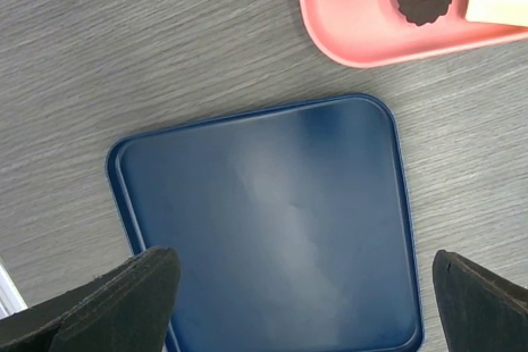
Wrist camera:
Tell me whether the blue lid needs to go down or up in the image to reach the pink tray @ x=360, y=30. up
In the picture, do the jaws of the gripper sit to the left or to the right of the pink tray @ x=360, y=30? left
Reply with right or left: which side of the blue lid is the pink tray @ x=360, y=30 on in the image? right
